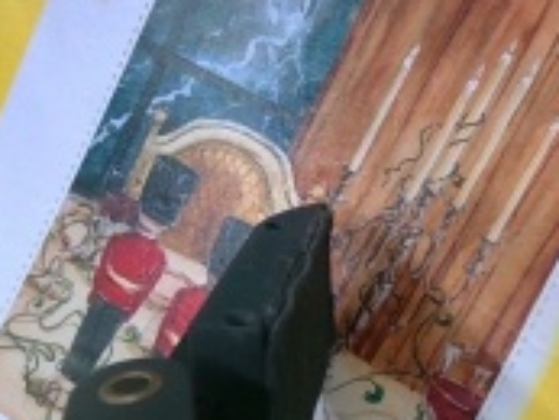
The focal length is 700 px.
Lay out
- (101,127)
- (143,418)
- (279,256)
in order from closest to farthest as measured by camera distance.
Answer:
1. (143,418)
2. (279,256)
3. (101,127)

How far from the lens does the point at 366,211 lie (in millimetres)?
100

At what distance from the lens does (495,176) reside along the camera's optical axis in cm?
9.3

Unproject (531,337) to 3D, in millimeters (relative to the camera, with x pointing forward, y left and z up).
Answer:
(89, -33, -17)

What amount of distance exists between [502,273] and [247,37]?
0.170 ft

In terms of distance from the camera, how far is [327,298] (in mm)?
96

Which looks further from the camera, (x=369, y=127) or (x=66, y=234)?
(x=66, y=234)

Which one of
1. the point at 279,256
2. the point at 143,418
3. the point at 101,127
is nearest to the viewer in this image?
the point at 143,418

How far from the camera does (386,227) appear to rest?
99 millimetres

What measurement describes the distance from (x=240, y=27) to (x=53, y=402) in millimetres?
71

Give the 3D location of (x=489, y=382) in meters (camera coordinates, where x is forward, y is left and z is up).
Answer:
(0.091, -0.028, -0.023)

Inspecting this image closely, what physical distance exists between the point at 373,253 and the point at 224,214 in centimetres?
2.5

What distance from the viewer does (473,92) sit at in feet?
0.310

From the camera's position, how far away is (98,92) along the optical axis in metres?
0.123

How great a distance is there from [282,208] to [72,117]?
42mm

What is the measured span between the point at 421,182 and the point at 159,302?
0.156 ft

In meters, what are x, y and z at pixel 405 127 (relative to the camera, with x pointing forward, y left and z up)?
(0.098, -0.018, 0.012)

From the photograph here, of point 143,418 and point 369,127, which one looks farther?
point 369,127

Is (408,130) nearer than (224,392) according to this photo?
No

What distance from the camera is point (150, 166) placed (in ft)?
0.388

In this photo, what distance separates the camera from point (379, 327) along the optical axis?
9.8 centimetres

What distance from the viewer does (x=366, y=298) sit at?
3.92 inches

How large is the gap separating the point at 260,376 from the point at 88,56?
0.074 m
